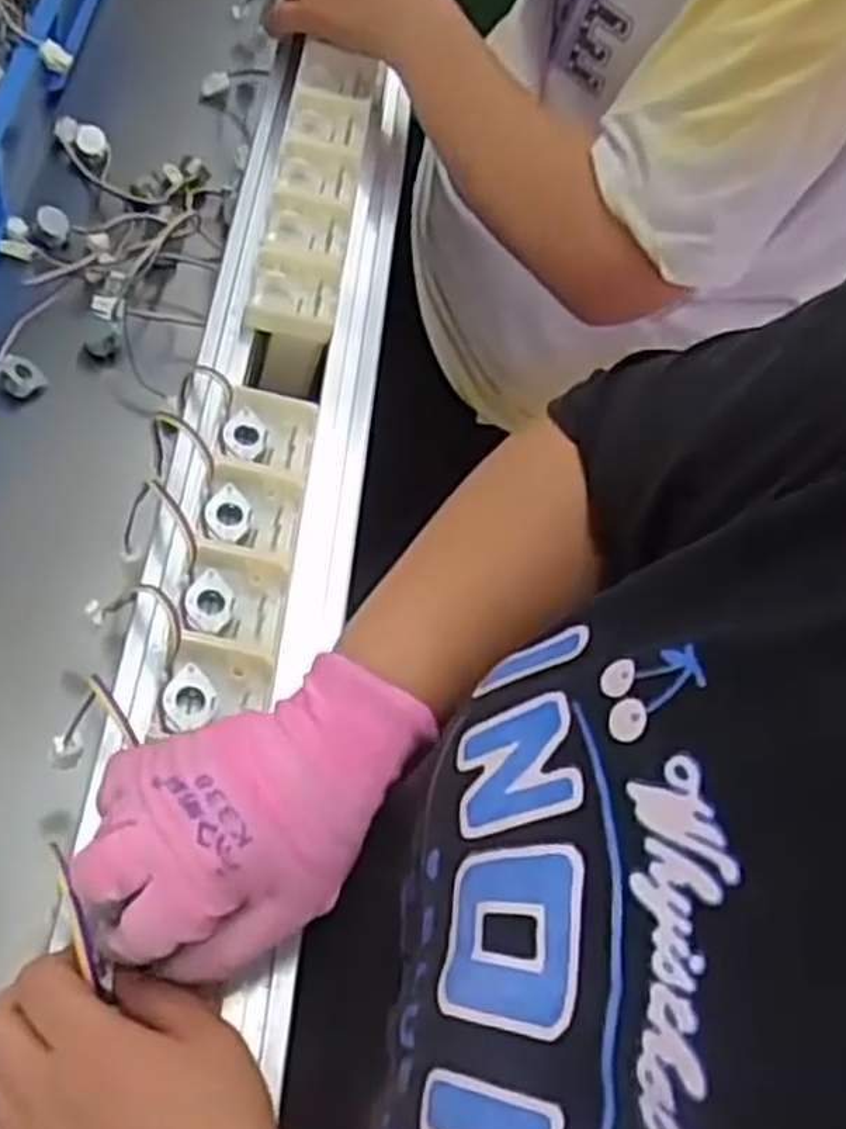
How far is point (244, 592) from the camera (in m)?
0.482
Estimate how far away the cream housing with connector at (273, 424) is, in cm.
54.2
